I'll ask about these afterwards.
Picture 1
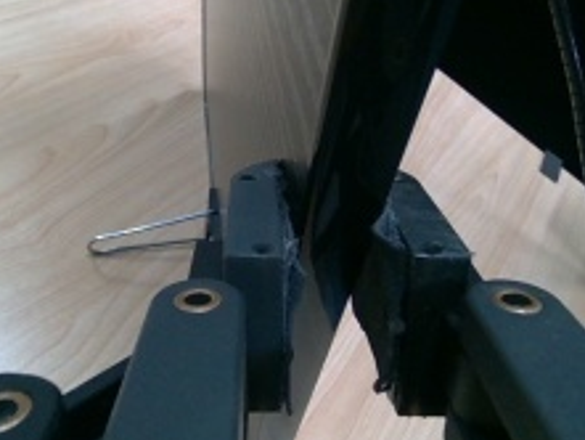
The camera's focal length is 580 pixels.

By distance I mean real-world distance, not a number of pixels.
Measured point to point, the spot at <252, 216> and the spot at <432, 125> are 48.2 centimetres apart.
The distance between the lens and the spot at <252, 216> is 8.9 centimetres.
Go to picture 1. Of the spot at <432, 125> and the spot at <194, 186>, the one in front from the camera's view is the spot at <194, 186>.
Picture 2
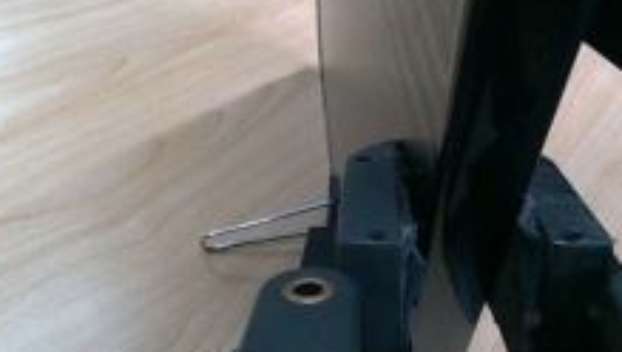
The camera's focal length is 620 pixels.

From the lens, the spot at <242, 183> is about 35.5 centimetres away.
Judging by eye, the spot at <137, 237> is 31.6 centimetres from the camera.
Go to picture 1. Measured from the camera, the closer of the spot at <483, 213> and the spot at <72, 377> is the spot at <72, 377>.
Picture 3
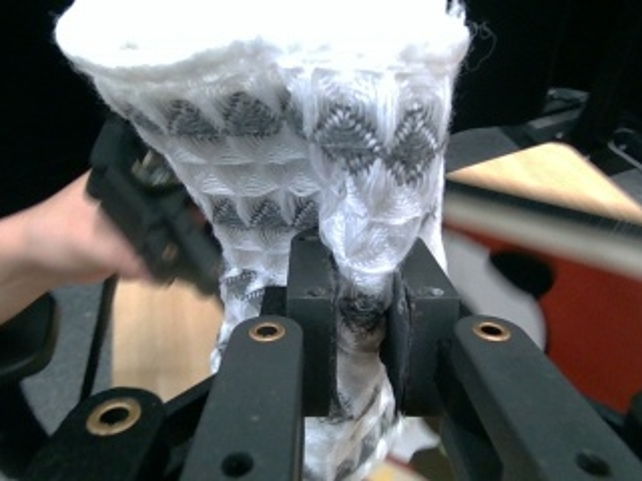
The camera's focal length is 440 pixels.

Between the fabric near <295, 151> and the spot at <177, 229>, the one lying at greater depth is the spot at <177, 229>.
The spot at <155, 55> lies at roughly 6.8 centimetres from the camera.
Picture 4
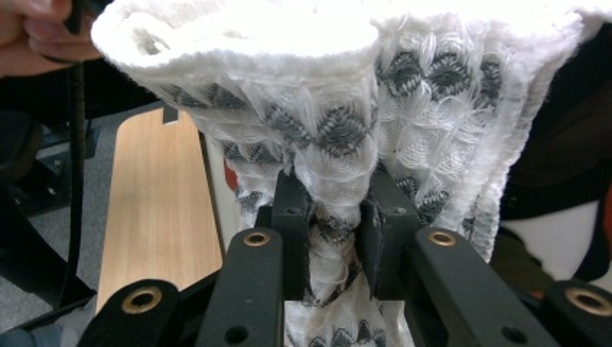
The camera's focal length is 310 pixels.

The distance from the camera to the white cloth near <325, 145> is 7.0 centimetres.
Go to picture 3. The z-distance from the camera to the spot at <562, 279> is 13.6 centimetres.
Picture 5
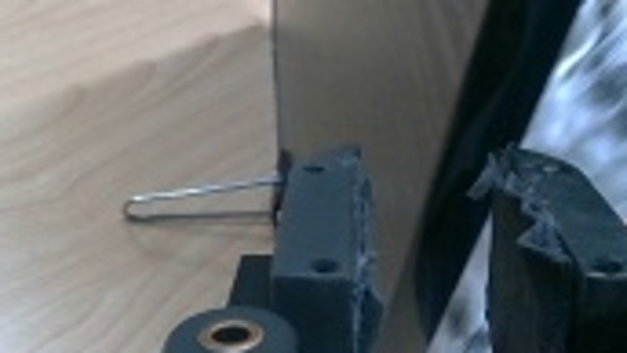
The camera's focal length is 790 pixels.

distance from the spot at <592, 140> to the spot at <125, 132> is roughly 25.9 centimetres
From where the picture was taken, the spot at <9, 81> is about 36.6 centimetres away.
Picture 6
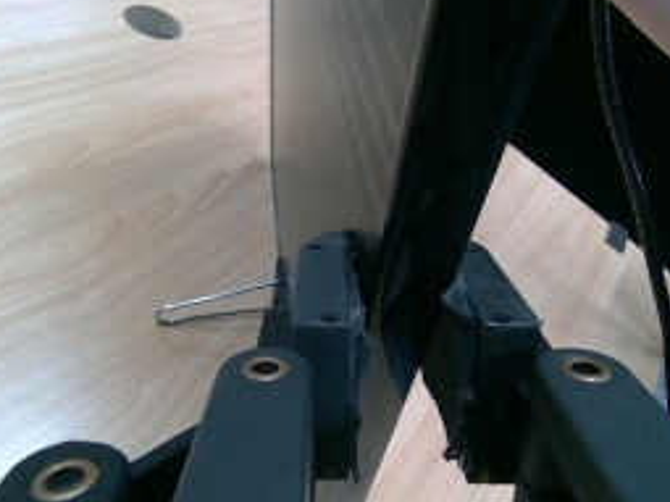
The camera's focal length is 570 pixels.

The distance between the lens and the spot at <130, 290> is 31.6 centimetres.
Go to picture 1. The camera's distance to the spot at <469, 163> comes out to 53.3 centimetres.
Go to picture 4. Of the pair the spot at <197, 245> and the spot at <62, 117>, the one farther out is the spot at <62, 117>.
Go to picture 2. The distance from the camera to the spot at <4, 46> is 37.1 centimetres.
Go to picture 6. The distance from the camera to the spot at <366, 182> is 9.9 centimetres.
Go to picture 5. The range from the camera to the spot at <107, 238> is 33.6 centimetres.
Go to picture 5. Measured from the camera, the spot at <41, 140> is 35.3 centimetres away.
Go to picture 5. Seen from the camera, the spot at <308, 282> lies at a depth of 7.9 centimetres.
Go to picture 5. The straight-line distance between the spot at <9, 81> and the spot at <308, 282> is 32.2 centimetres.
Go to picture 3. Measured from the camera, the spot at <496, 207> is 13.9 centimetres away.
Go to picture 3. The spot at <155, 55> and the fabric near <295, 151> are 2.7 centimetres apart.
